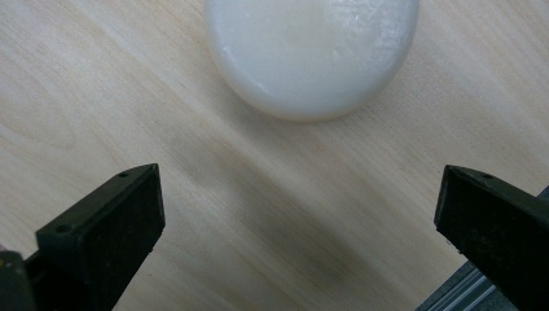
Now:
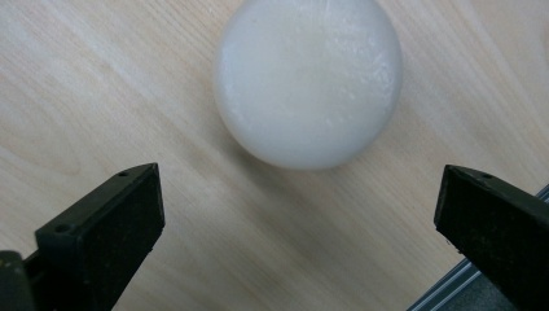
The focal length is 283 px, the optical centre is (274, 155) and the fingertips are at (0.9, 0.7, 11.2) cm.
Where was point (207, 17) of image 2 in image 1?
out of view
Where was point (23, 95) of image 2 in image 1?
[15, 65]
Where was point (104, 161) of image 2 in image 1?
[99, 132]
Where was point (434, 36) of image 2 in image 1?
out of view
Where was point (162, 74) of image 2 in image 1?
[156, 34]
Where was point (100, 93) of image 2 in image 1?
[93, 60]
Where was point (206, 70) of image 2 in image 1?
[202, 27]
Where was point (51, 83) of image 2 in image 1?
[42, 51]
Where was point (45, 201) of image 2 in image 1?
[41, 177]
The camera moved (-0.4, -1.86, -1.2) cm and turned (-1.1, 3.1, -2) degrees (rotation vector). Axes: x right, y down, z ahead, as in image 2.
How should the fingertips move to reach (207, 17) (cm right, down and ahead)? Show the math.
Match in image 1: out of view, so can't triangulate
Depth ≈ 12.3 cm
Right of the camera = (x − centre x) × depth ÷ focal length = (207 − 274) × 12.3 ÷ 283 = -2.9 cm
Down from the camera = (y − centre y) × depth ÷ focal length = (17 − 155) × 12.3 ÷ 283 = -6.0 cm
Offset = (right, down, depth) − fingertips = (-2.9, -6.0, 12.3) − (0.9, 0.7, 11.2) = (-3.8, -6.7, 1.1) cm
Between the fingers? no
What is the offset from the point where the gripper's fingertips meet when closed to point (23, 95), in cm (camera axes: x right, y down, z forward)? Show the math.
Match in image 1: (15, 65)
Lens distortion: small
Without the rotation = (15, 65) rotated by (1.1, -3.1, 2) degrees = (-13, 44)
Shift in y = 44 − 95 = -51 px
Pixels from centre = 44 − 155 = -111 px
Depth = (focal length × move down − pixels from centre × move ahead) ÷ shift = (283 × (-1.86) − (-111) × (-1.2)) ÷ (-51) = (-526.38 − 133.2) ÷ (-51) = -659.58 ÷ (-51) = 12.9 cm
Right of the camera = (x − centre x) × depth ÷ focal length = (23 − 274) × 12.9 ÷ 283 = -11.4 cm
Down from the camera = (y − centre y) × depth ÷ focal length = (95 − 155) × 12.9 ÷ 283 = -2.7 cm
Offset = (right, down, depth) − fingertips = (-11.4, -2.7, 12.9) − (0.9, 0.7, 11.2) = (-12.3, -3.4, 1.7) cm
Between the fingers? no
